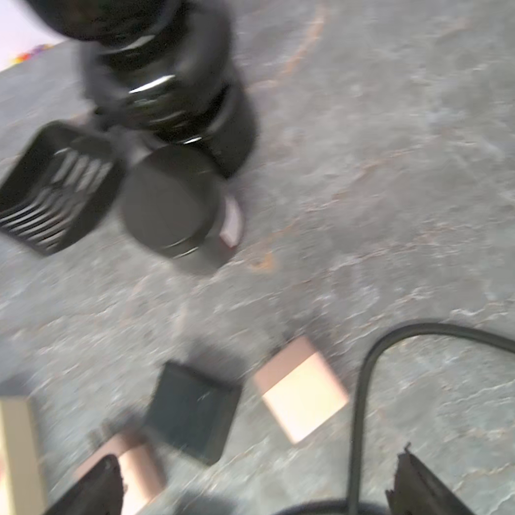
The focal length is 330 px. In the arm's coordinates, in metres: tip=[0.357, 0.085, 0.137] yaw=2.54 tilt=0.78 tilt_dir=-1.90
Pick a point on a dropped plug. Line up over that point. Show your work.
Dropped plug: at (299, 390)
Spot straight below the gripper: (301, 434)
Offset right in the picture ≈ 0.000 m
Offset up in the picture ≈ 0.023 m
Picture right, in the arm's axes = (cos(yaw), sin(yaw)) = (cos(2.54), sin(2.54)) = (-0.824, 0.566)
Picture up, in the arm's axes = (-sin(yaw), cos(yaw)) = (-0.566, -0.824)
Move = offset right × picture right + offset up × picture up = 0.000 × (-0.824, 0.566) + 0.023 × (-0.566, -0.824) = (-0.013, -0.019) m
New position = tip + move = (0.357, 0.085) + (-0.013, -0.019) = (0.344, 0.066) m
Distance to move = √((-0.013)² + (-0.019)²) = 0.023 m
Lined up to begin with (within 0.02 m)? 0.023 ≥ 0.02, so no
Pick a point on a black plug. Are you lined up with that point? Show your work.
Black plug: at (190, 410)
Spot straight below the gripper: (301, 434)
Offset right in the picture ≈ -0.070 m
Offset up in the picture ≈ 0.010 m
Picture right, in the arm's axes = (cos(yaw), sin(yaw)) = (cos(2.54), sin(2.54)) = (-0.824, 0.566)
Picture up, in the arm's axes = (-sin(yaw), cos(yaw)) = (-0.566, -0.824)
Move = offset right × picture right + offset up × picture up = -0.070 × (-0.824, 0.566) + 0.010 × (-0.566, -0.824) = (0.052, -0.048) m
New position = tip + move = (0.357, 0.085) + (0.052, -0.048) = (0.409, 0.037) m
Distance to move = √(0.052² + (-0.048)²) = 0.071 m
Lined up (within 0.02 m)? 0.071 ≥ 0.02, so no
